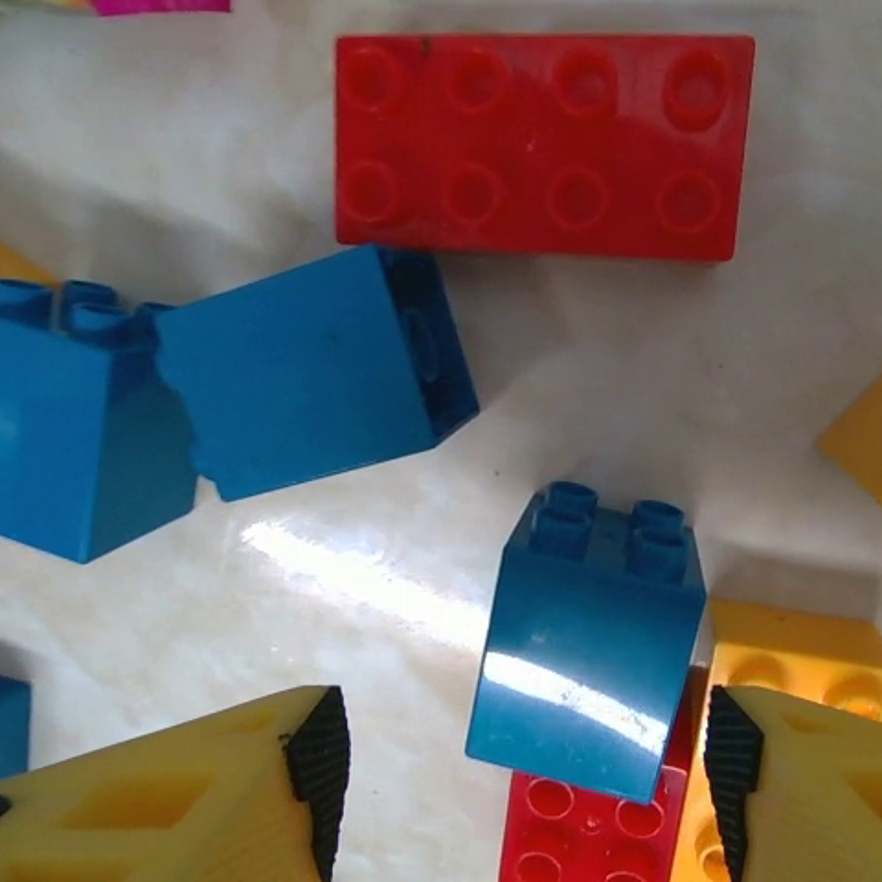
- If the blue brick located at (65, 440) is struck on the side facing away from the red lego located at (570, 142), which way does it get knocked from the camera's view, right or left?
- Right
- If the image is split into two equal columns numbered 0 and 1 from the right, which holds the blue lego located at (599, 592), column 0 or column 1?
- Column 0
- If a banner gradually covered the image from the bottom up, which of the blue brick located at (65, 440) or the blue lego located at (599, 592) would be hidden first?
- The blue lego
- Without any mirroring error, which side of the gripper does the blue brick located at (65, 440) show up on in the camera image, left or right?
- Left
- Suppose the robot wants the blue lego located at (599, 592) to leave its view as fast as possible. Should it rotate the camera left or right?
- Left
